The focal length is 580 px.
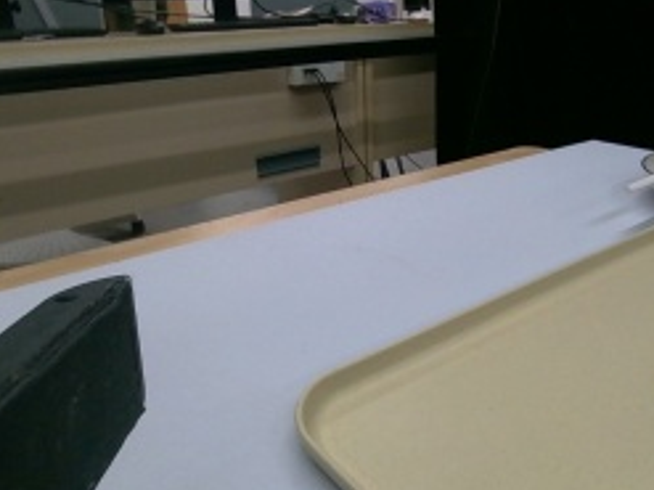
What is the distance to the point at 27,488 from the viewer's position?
0.06 meters

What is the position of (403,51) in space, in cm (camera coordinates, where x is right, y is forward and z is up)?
(19.2, 142.8, 47.9)

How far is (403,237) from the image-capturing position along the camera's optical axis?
444 mm

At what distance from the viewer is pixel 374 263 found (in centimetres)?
40.0

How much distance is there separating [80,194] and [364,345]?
47.79 inches

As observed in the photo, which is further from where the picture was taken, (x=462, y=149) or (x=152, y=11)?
(x=152, y=11)

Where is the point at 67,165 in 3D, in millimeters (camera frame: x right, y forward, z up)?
(-583, 1310, 178)

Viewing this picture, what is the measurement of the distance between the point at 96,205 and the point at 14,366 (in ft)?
4.63

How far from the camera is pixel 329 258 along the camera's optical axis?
0.41 metres

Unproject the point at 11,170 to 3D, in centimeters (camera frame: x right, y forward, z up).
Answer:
(-67.6, 125.2, 15.9)

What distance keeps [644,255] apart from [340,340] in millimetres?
228

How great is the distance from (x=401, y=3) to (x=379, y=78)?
0.41 metres

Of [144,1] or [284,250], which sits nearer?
[284,250]

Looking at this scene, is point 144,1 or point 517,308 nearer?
point 517,308

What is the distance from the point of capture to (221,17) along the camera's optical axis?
1765 millimetres

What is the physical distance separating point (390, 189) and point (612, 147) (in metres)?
0.30

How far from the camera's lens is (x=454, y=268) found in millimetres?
387

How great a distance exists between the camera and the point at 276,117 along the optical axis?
1552 mm

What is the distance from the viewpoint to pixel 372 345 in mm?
301

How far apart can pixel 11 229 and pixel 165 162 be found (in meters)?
0.37

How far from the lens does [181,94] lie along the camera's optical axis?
139.6 cm

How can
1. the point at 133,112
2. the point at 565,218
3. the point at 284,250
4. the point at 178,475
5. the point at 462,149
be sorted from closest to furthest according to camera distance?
the point at 178,475 < the point at 284,250 < the point at 565,218 < the point at 133,112 < the point at 462,149

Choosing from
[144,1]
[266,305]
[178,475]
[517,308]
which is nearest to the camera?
[178,475]
